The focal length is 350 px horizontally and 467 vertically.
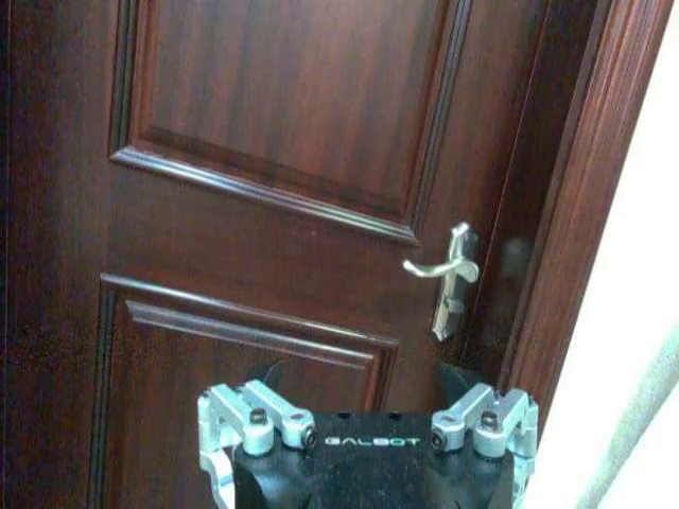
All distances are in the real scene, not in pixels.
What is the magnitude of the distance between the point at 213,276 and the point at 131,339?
14.9 centimetres

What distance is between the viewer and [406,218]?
1.783ft

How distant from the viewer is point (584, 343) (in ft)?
1.68

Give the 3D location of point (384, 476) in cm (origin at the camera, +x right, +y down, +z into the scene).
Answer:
(1.3, 5.4, 11.4)

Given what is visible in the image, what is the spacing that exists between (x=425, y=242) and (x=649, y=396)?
1.308 ft

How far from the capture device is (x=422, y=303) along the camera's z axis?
1.876 ft

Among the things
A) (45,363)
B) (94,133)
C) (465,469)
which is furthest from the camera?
(45,363)

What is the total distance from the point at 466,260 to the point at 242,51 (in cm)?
39.4

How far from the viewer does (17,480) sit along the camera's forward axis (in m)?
0.55

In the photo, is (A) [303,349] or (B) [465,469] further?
(A) [303,349]

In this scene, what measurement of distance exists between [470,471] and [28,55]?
60.7 centimetres

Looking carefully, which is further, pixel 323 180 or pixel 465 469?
pixel 323 180

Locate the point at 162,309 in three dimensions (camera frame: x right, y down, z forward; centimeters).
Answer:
(-27.7, 5.7, 52.4)

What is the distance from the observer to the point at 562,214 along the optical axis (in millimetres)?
451

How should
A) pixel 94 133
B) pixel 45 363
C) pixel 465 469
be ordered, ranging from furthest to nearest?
pixel 45 363, pixel 94 133, pixel 465 469

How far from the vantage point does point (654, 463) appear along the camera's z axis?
57.4 centimetres

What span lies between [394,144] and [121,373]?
49.9 centimetres

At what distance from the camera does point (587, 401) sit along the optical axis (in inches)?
21.02

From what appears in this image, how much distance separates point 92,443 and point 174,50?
48.0 centimetres

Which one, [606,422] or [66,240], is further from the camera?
[606,422]

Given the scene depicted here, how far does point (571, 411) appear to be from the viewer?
21.02 inches

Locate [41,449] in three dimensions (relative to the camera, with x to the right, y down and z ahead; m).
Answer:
(-0.482, 0.227, 0.548)

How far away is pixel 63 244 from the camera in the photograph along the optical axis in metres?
0.49
